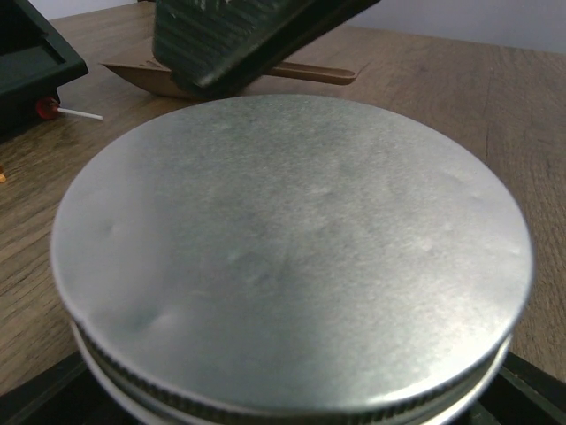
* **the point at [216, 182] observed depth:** 67 mm
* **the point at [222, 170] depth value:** 70 mm
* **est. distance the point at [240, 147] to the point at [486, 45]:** 498 mm
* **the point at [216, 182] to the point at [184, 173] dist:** 7 mm
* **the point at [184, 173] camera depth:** 68 mm
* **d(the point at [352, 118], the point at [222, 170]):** 37 mm
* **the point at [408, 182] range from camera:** 69 mm
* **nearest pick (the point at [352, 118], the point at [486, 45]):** the point at [352, 118]
